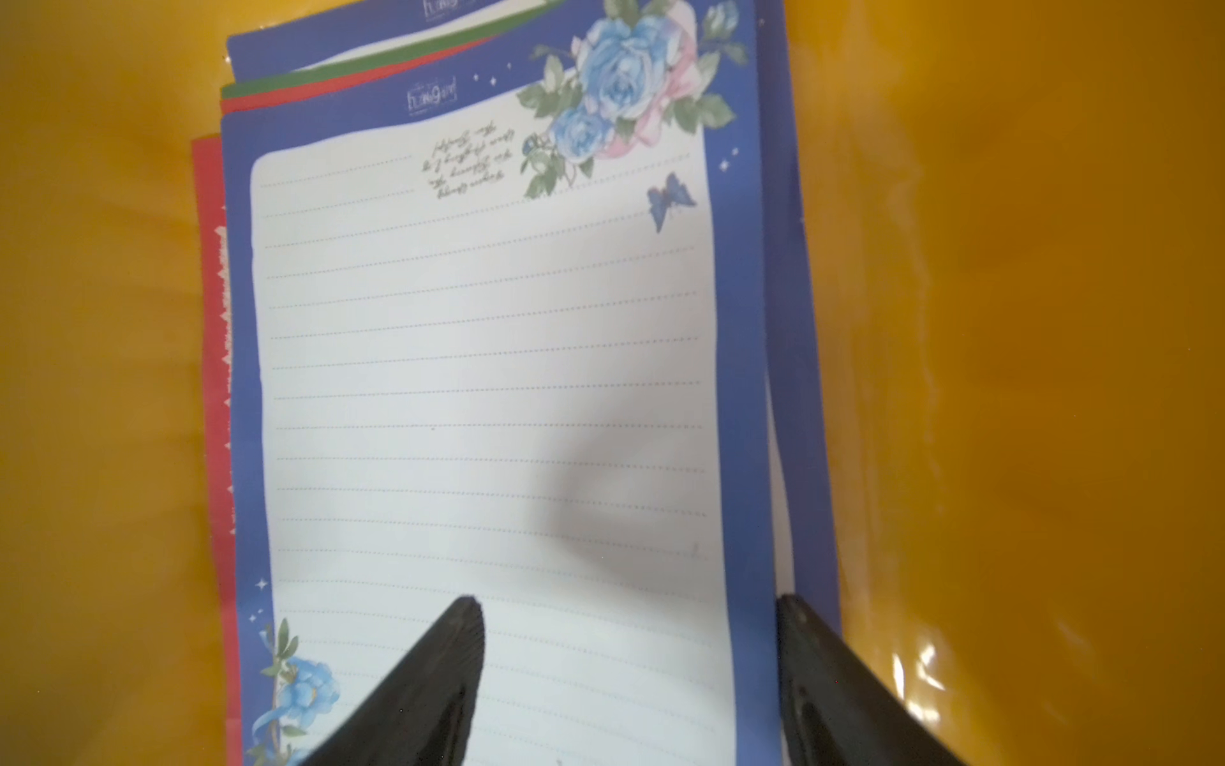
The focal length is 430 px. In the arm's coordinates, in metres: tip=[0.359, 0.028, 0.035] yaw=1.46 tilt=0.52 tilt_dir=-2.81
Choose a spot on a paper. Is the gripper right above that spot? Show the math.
Paper: pixel (490, 371)
Where the gripper would land: (632, 592)
Gap right in the image ≈ -0.040 m
Gap up in the image ≈ 0.053 m
Image right, in the arm's axes = (cos(yaw), sin(yaw)) = (cos(1.46), sin(1.46)) = (0.111, 0.994)
Image up, in the arm's axes = (-sin(yaw), cos(yaw)) = (-0.994, 0.111)
Move = gap right × image right + gap up × image up = -0.040 × (0.111, 0.994) + 0.053 × (-0.994, 0.111) = (-0.057, -0.034) m
Goal = tip + move = (0.359, 0.028) + (-0.057, -0.034) = (0.302, -0.006) m
Distance to move = √((-0.057)² + (-0.034)²) = 0.066 m
Lined up (within 0.02 m)? 0.066 ≥ 0.02, so no
